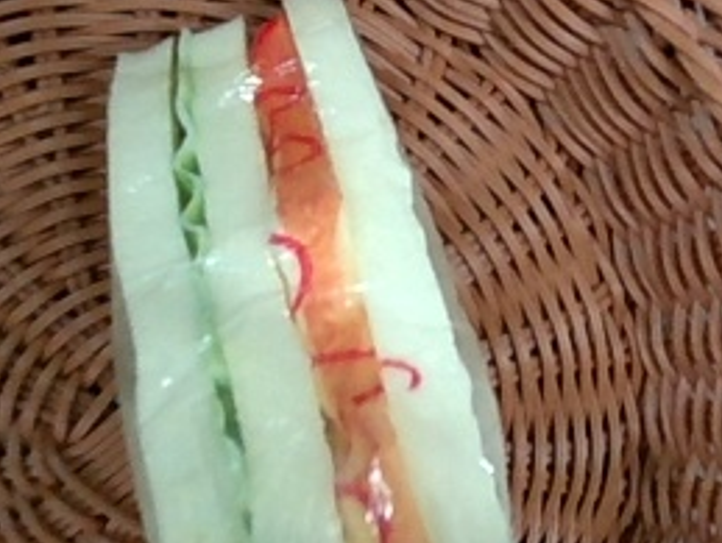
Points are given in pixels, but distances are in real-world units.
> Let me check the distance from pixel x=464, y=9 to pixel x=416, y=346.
about 9.3 cm
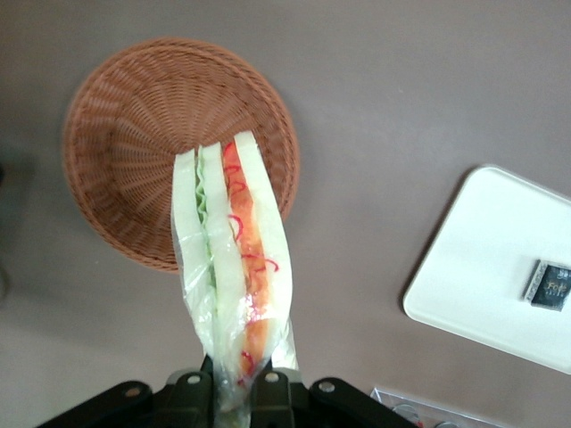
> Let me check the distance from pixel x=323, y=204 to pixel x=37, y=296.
about 45.5 cm
